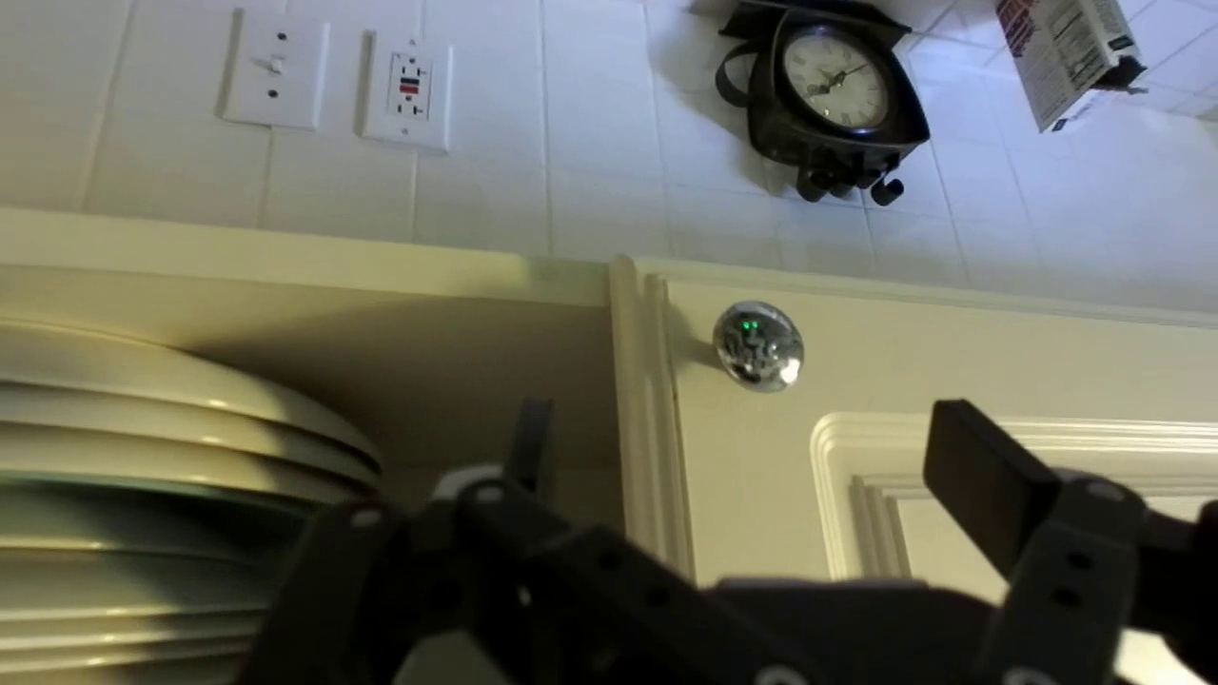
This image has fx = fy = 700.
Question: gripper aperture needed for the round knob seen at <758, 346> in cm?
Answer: approx. 2.9cm

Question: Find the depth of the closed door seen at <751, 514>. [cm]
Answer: approx. 21.0cm

